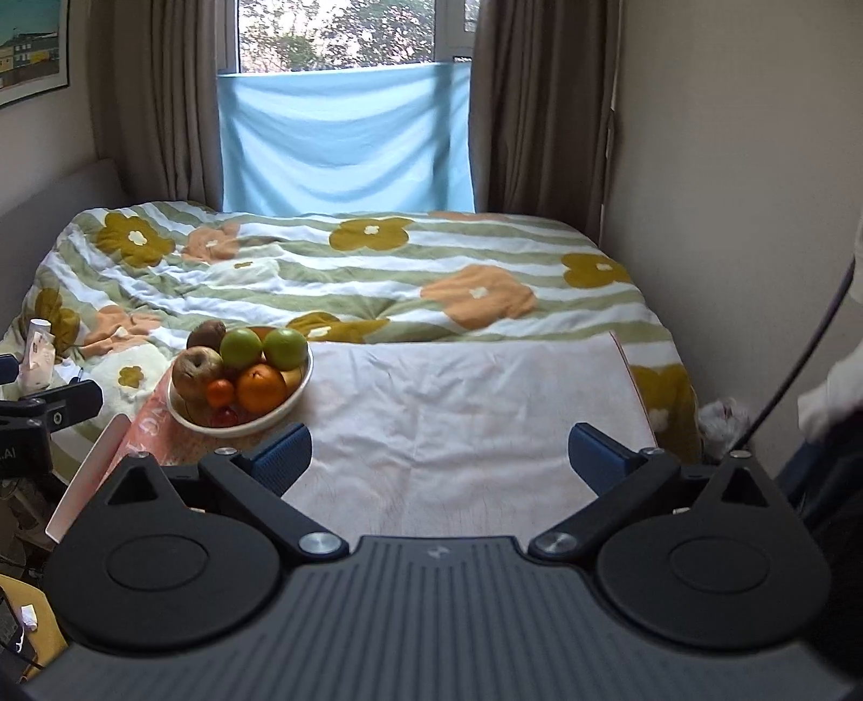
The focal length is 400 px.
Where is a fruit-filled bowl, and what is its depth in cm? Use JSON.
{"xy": [250, 422], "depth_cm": 41.0}
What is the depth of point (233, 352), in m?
0.432
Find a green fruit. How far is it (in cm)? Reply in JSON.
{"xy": [286, 346], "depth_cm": 44.7}
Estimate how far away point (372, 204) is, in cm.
168.1
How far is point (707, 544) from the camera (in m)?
0.048
